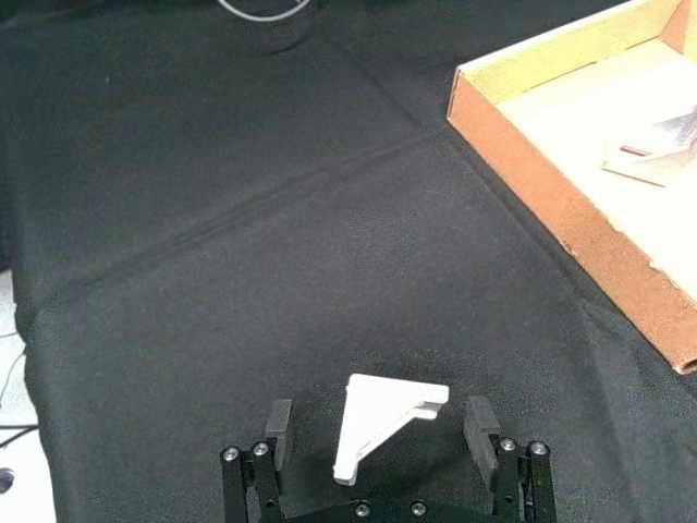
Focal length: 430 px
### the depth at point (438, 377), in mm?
206mm

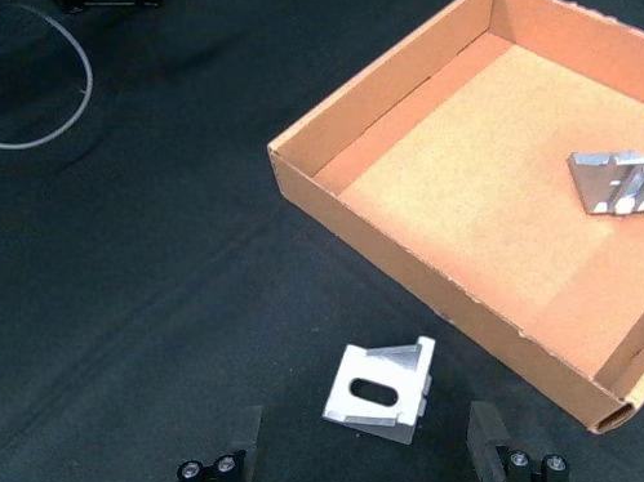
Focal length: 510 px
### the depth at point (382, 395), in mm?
228mm

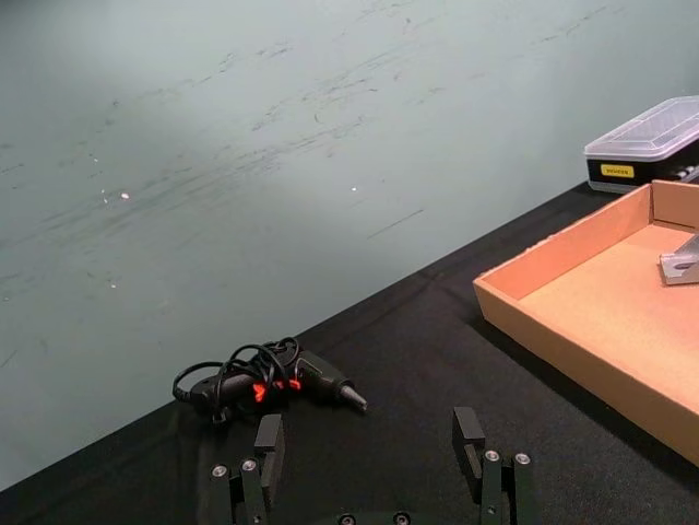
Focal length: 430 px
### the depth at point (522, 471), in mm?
147mm

